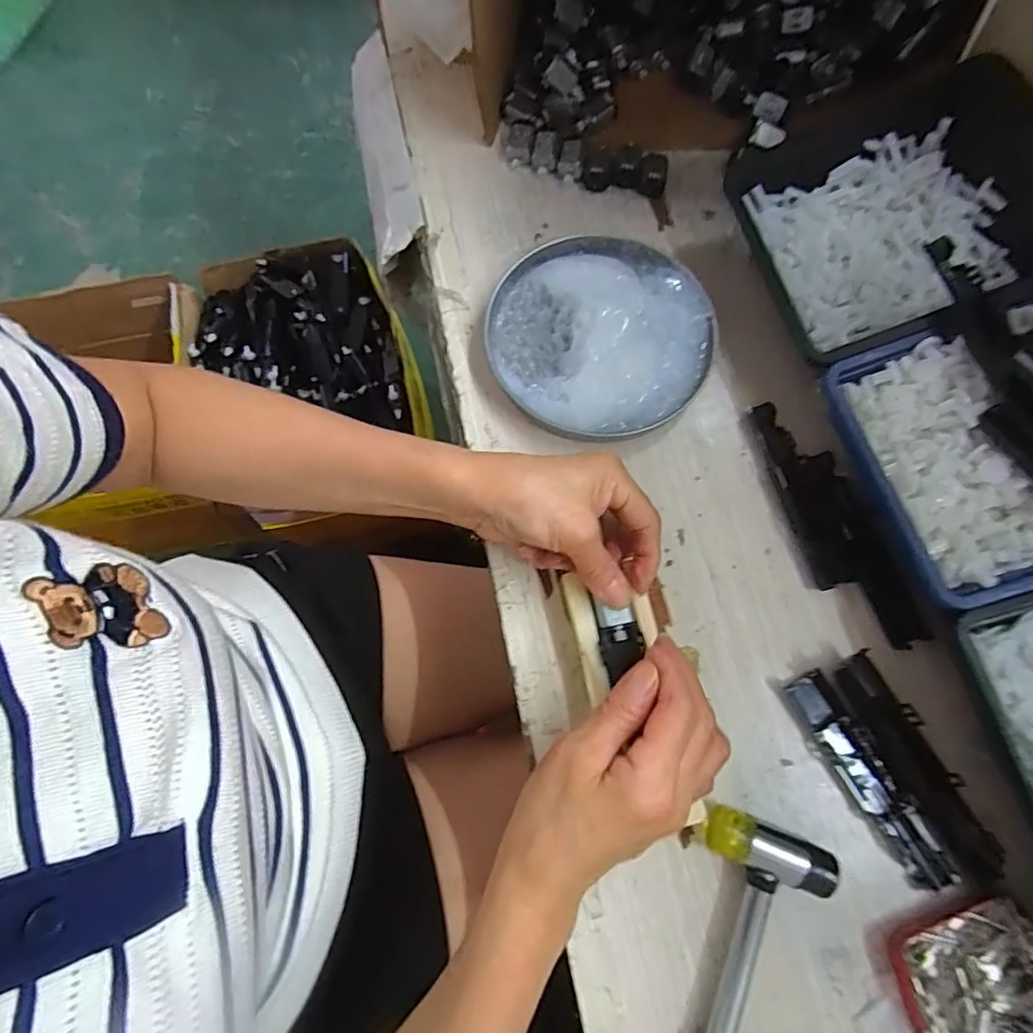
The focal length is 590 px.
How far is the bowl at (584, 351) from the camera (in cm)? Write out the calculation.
Edge pixels: (482, 338), (715, 338)
Actual size: about 15.2 cm
Apparent size = 715 - 482 = 233 px
Distance = focal length * actual size / apparent size = 590 * 15.2 / 233 = 38.5 cm
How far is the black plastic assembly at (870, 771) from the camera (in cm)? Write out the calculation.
Edge pixels: (795, 677), (940, 890)
Actual size: about 13.8 cm
Apparent size = sqrt((940 - 795)^2 + (890 - 677)^2) = 258 px
Distance = focal length * actual size / apparent size = 590 * 13.8 / 258 = 31.6 cm
